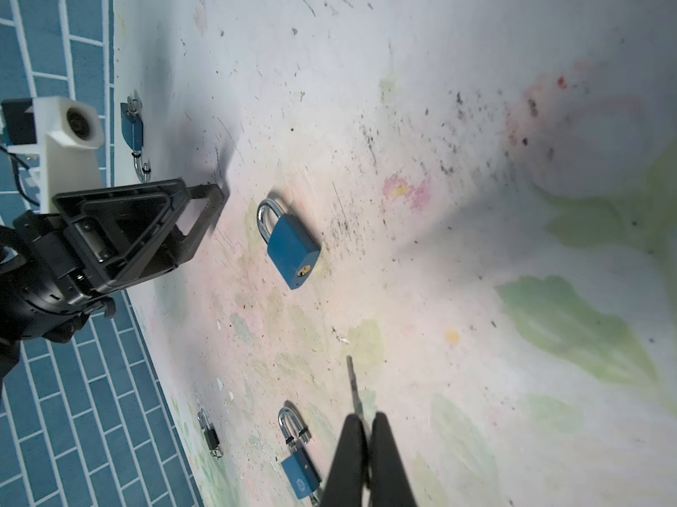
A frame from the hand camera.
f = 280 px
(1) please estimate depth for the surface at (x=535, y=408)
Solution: 11.1 centimetres
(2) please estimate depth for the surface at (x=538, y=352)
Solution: 10.7 centimetres
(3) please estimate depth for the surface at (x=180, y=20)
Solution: 27.7 centimetres
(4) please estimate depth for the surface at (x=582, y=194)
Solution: 9.0 centimetres
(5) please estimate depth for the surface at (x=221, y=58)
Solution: 24.0 centimetres
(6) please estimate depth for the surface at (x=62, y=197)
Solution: 20.2 centimetres
